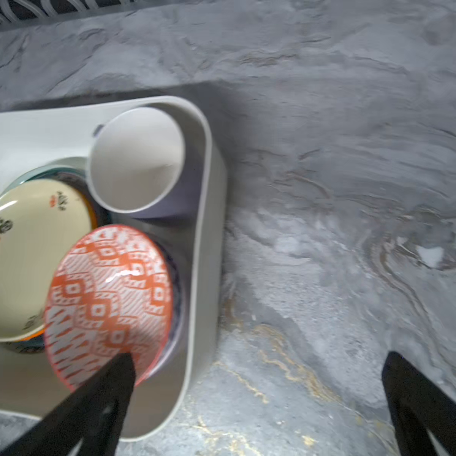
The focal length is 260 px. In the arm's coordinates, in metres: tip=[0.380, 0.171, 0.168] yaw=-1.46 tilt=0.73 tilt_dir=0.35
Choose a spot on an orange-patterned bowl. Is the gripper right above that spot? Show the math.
Orange-patterned bowl: pixel (109, 309)
Going straight down, the gripper lands at: (289, 316)
Gap right in the picture ~ -0.148 m
Gap up in the picture ~ 0.010 m
Picture right, in the arm's axes = (cos(yaw), sin(yaw)) = (cos(-1.46), sin(-1.46)) = (0.111, -0.994)
Picture up, in the arm's axes = (-sin(yaw), cos(yaw)) = (0.994, 0.111)
Move = gap right * picture right + gap up * picture up = -0.148 * (0.111, -0.994) + 0.010 * (0.994, 0.111) = (-0.006, 0.148) m
Goal = tip + move = (0.380, 0.171) + (-0.006, 0.148) = (0.374, 0.319) m
Distance to move = sqrt((-0.006)**2 + 0.148**2) = 0.148 m
Lined up (within 0.02 m)? 0.148 >= 0.02, so no
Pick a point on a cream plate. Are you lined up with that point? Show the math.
Cream plate: pixel (33, 224)
Going straight down, the gripper lands at: (289, 316)
Gap right in the picture ~ -0.278 m
Gap up in the picture ~ 0.092 m
Picture right, in the arm's axes = (cos(yaw), sin(yaw)) = (cos(-1.46), sin(-1.46)) = (0.111, -0.994)
Picture up, in the arm's axes = (-sin(yaw), cos(yaw)) = (0.994, 0.111)
Move = gap right * picture right + gap up * picture up = -0.278 * (0.111, -0.994) + 0.092 * (0.994, 0.111) = (0.061, 0.287) m
Goal = tip + move = (0.380, 0.171) + (0.061, 0.287) = (0.441, 0.458) m
Distance to move = sqrt(0.061**2 + 0.287**2) = 0.293 m
Lined up (within 0.02 m)? 0.293 >= 0.02, so no
